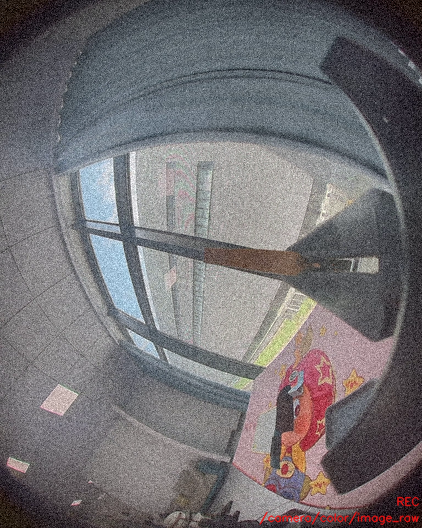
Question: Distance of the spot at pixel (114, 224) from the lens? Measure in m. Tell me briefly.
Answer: That's 1.1 m.

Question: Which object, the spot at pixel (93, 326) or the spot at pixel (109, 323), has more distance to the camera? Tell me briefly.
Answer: The spot at pixel (109, 323) is further away.

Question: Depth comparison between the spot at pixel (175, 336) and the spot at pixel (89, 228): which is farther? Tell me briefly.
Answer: I'd go with the spot at pixel (175, 336).

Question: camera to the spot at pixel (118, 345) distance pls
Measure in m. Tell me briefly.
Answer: About 2.2 m.

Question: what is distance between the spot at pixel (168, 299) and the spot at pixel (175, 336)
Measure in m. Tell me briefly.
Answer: approx 0.7 m

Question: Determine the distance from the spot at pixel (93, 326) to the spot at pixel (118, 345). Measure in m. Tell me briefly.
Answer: It's about 0.8 m.

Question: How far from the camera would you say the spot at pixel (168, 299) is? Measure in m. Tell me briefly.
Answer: 1.3 m or so.

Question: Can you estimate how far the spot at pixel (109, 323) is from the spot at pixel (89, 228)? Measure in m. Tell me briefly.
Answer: Approximately 1.7 m.

